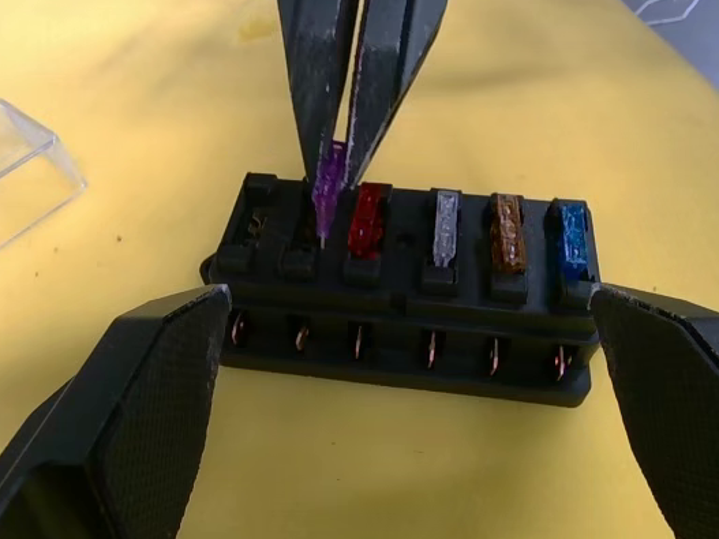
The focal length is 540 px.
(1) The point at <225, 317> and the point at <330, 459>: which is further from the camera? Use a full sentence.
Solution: As for the point at <225, 317> and the point at <330, 459>, the farther away is the point at <330, 459>.
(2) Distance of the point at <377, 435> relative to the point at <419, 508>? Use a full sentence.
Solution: Measured in 3D, the distance from the point at <419, 508> to the point at <377, 435> is 0.7in.
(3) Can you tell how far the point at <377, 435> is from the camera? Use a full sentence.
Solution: The point at <377, 435> sits 5.1in from the camera.
